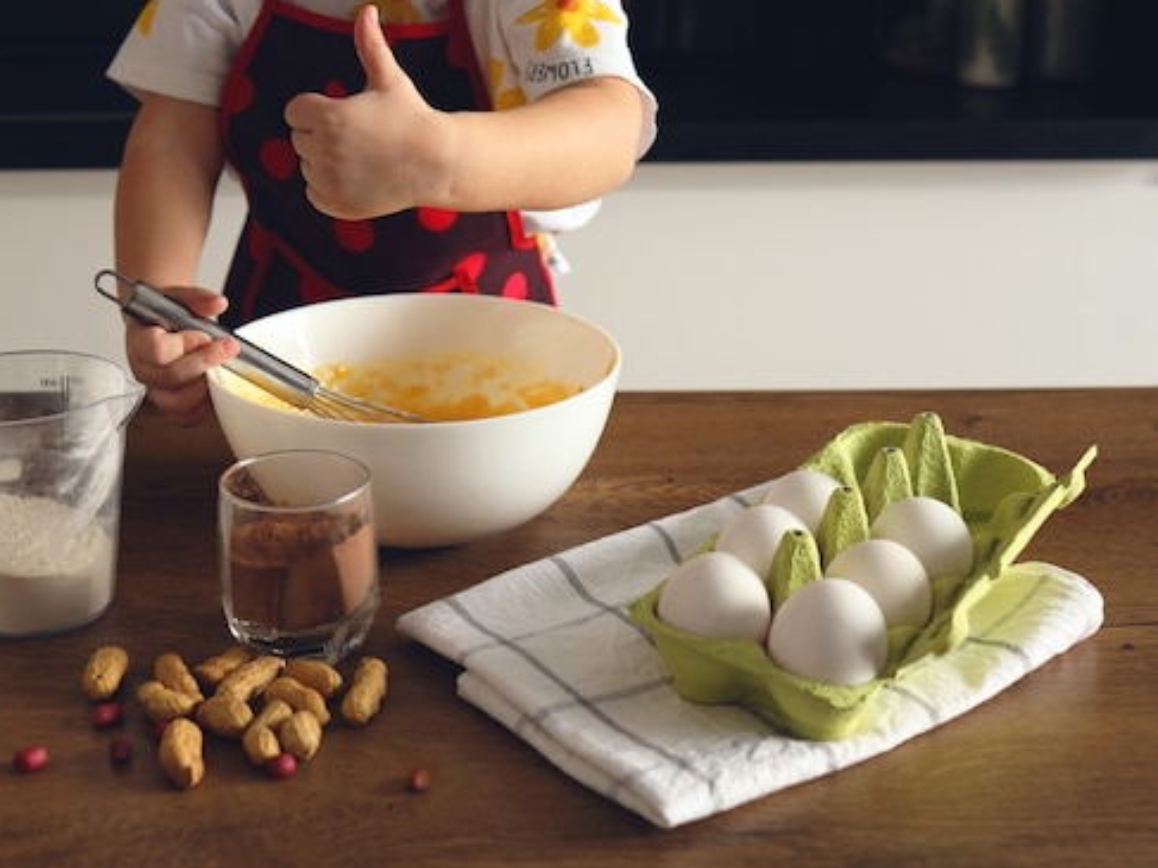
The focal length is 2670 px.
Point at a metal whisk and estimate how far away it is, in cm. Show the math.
Pixel: (250, 357)
Opposite edges: (93, 277), (422, 422)
Apparent size = √((422 − 93)² + (422 − 277)²) = 360 px
Actual size ≈ 20.5 cm
Depth = focal length × actual size ÷ apparent size = 2670 × 20.5 ÷ 360 = 152.0 cm
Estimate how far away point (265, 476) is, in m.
1.421
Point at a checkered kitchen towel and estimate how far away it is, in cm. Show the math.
Pixel: (631, 697)
Opposite edges: (403, 631), (1097, 626)
Apparent size = √((1097 − 403)² + (631 − 626)²) = 694 px
Actual size ≈ 34.8 cm
Depth = focal length × actual size ÷ apparent size = 2670 × 34.8 ÷ 694 = 133.9 cm
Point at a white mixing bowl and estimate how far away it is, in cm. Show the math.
Pixel: (436, 455)
Opposite edges: (208, 384), (602, 426)
Apparent size = √((602 − 208)² + (426 − 384)²) = 396 px
Actual size ≈ 22.2 cm
Depth = focal length × actual size ÷ apparent size = 2670 × 22.2 ÷ 396 = 149.7 cm
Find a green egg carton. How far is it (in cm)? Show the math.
Pixel: (850, 510)
Opposite edges: (693, 700), (1092, 448)
Apparent size = √((1092 − 693)² + (700 − 448)²) = 472 px
Actual size ≈ 24.1 cm
Depth = focal length × actual size ÷ apparent size = 2670 × 24.1 ÷ 472 = 136.3 cm
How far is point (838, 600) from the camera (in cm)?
128.0
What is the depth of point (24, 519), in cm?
143.2
